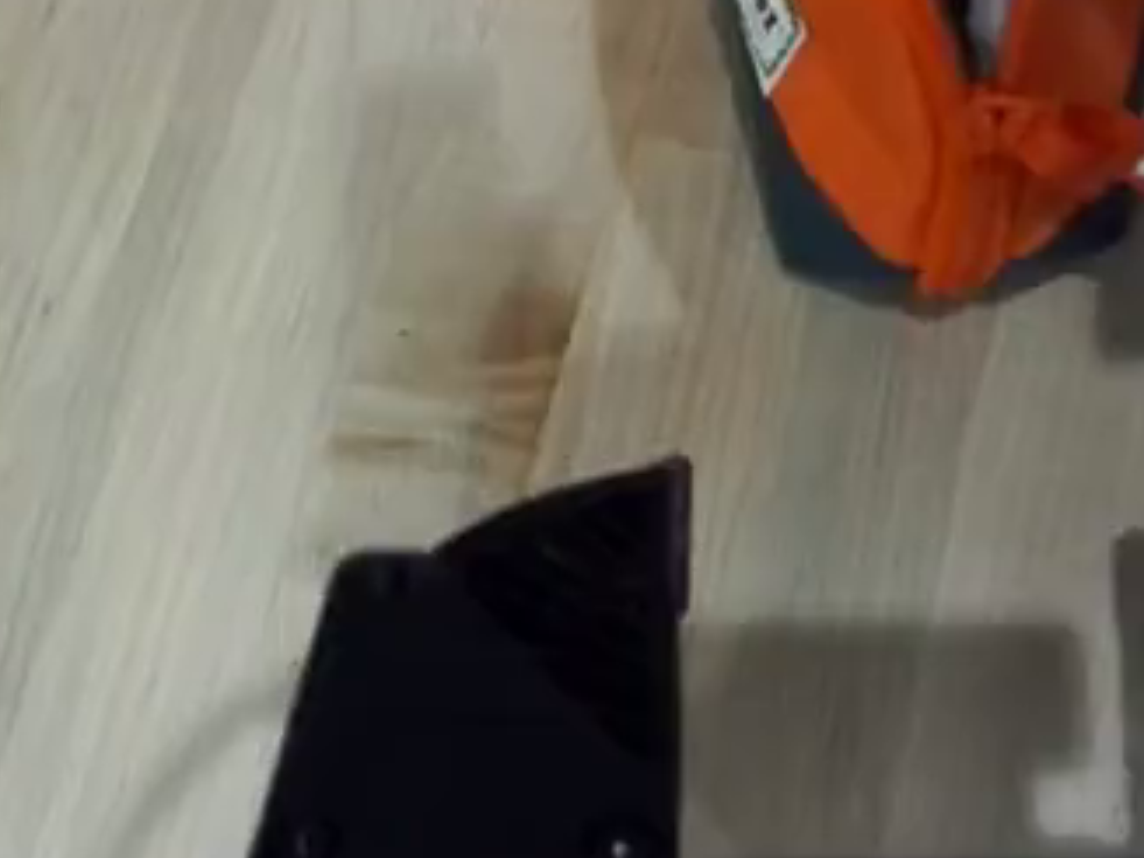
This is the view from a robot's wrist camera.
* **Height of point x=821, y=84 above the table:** 4.7 centimetres
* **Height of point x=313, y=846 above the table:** 17.8 centimetres
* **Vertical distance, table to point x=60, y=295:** 0.0 centimetres
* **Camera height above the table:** 27.6 centimetres
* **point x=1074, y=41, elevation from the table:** 6.9 centimetres
